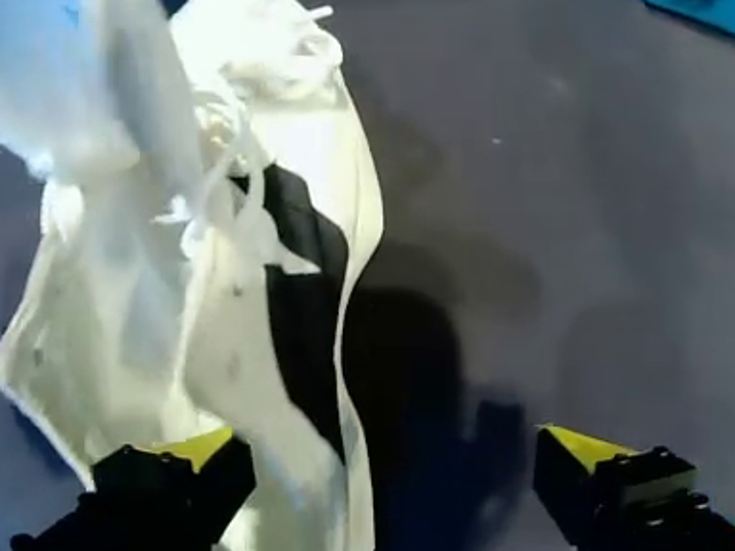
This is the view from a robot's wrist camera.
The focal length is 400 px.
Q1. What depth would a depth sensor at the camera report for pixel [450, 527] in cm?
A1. 16.7 centimetres

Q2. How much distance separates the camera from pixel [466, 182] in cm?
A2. 18.4 centimetres

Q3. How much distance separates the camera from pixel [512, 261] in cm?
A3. 17.9 centimetres

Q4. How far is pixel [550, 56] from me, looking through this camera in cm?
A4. 19.1 centimetres

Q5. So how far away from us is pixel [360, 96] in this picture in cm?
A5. 19.1 centimetres

